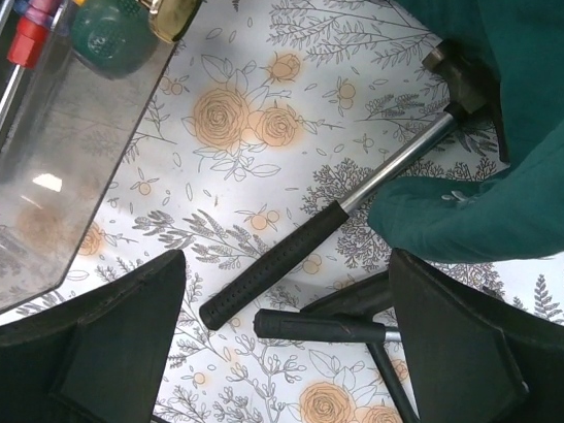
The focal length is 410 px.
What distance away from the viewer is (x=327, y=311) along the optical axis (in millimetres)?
261

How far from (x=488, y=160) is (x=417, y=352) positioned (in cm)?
17.9

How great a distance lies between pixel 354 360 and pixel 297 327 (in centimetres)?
6.4

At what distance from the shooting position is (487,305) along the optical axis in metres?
0.091

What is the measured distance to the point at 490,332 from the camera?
74mm

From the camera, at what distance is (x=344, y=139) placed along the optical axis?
0.880ft

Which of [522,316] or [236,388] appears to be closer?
[522,316]

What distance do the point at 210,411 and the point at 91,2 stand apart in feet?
0.915

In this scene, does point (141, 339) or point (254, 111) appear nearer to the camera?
point (141, 339)

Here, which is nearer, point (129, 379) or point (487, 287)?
point (129, 379)

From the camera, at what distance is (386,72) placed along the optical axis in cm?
25.8

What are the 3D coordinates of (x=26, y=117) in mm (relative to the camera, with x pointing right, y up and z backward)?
(-89, 33, -141)

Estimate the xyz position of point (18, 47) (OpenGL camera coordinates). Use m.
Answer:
(-0.127, 0.079, -0.194)

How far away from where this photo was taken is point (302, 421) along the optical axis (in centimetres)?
29.6

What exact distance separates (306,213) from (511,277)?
0.458 ft

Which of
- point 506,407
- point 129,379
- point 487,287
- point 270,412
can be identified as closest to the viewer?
point 506,407

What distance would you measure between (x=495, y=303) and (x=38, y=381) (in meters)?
0.093

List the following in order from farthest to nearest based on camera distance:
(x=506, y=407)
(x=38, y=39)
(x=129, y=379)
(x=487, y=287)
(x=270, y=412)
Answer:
1. (x=270, y=412)
2. (x=487, y=287)
3. (x=38, y=39)
4. (x=129, y=379)
5. (x=506, y=407)

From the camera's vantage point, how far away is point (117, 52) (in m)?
0.173

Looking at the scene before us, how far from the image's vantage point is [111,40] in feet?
0.559

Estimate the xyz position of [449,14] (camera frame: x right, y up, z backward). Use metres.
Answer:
(0.092, 0.108, -0.217)

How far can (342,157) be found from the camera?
0.884 feet

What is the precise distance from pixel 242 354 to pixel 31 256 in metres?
0.166
